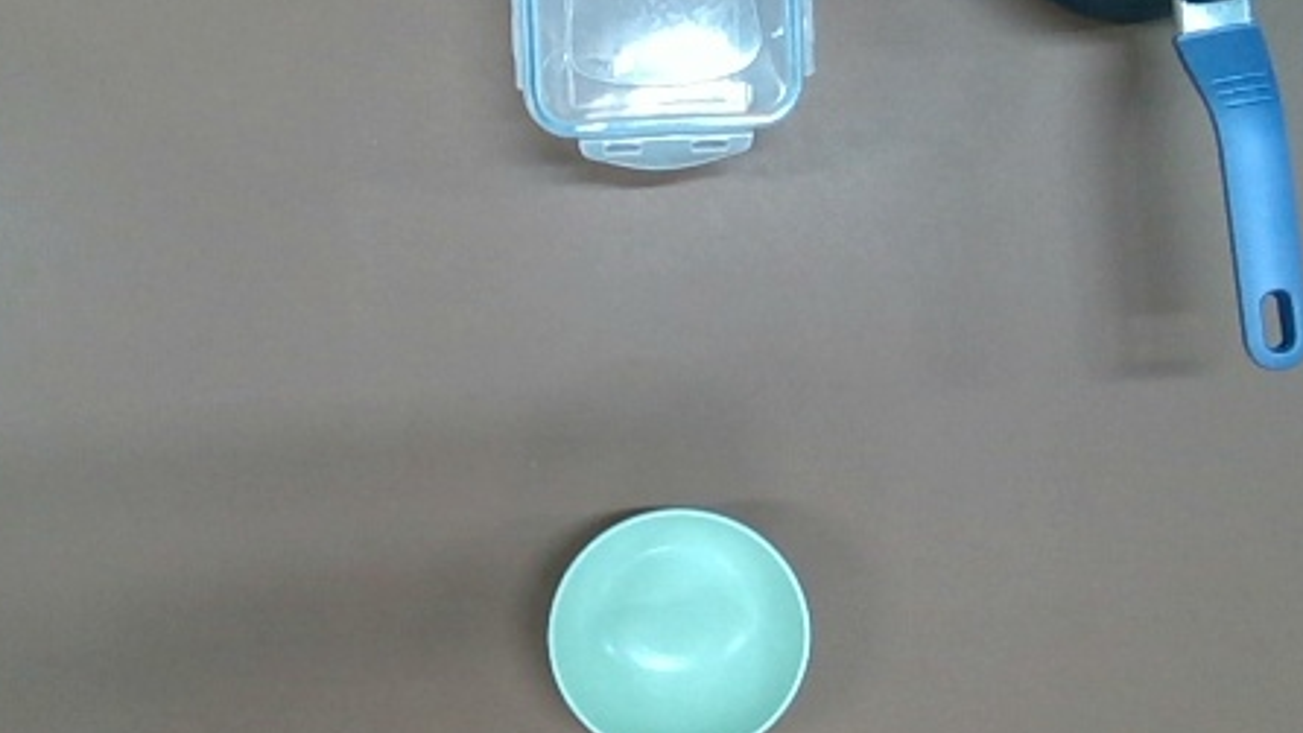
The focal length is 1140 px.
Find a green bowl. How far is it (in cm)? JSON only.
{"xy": [679, 635], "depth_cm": 63.5}
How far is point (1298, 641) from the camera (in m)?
0.638
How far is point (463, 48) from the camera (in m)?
0.601
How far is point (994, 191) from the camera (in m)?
0.609
